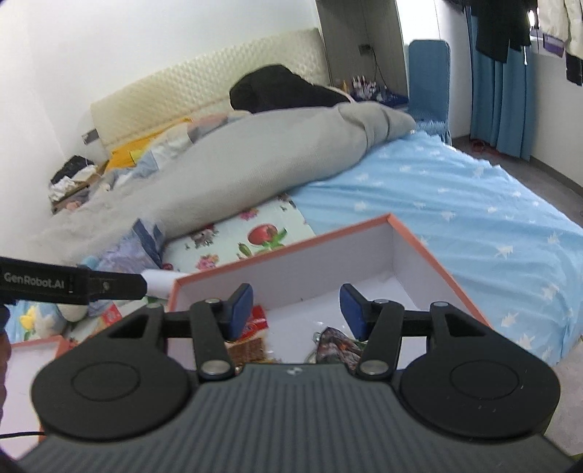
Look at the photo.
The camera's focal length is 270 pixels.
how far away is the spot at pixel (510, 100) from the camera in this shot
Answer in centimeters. The camera is separated from the spot at pixel (510, 100) by 138.8 centimeters.
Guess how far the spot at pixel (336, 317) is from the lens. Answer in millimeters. Measured from the camera, the spot at pixel (336, 317) is 392 millimeters away.
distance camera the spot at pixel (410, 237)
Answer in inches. Looking through the camera, the spot at pixel (410, 237) is about 13.1 inches away.
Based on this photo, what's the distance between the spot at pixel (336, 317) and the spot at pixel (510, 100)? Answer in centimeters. distance from the spot at pixel (336, 317) to the spot at pixel (510, 100) is roughly 213.4 centimeters
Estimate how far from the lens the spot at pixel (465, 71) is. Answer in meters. Seen from the camera, the spot at pixel (465, 71) lies at a depth of 1.604 meters.
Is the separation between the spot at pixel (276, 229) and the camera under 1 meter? yes
